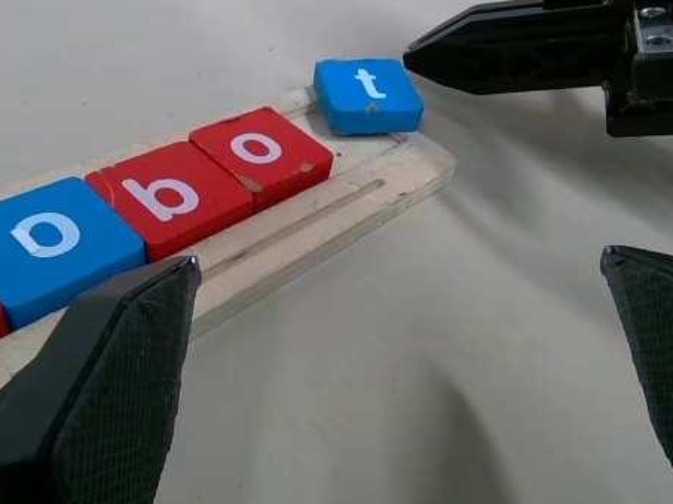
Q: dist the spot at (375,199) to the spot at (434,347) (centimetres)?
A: 5.4 cm
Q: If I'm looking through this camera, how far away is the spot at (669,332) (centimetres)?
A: 8.2 cm
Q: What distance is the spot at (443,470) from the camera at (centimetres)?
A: 12.5 cm
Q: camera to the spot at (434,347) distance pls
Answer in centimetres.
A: 15.0 cm
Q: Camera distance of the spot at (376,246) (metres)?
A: 0.175 m
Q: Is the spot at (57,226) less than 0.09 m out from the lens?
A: No
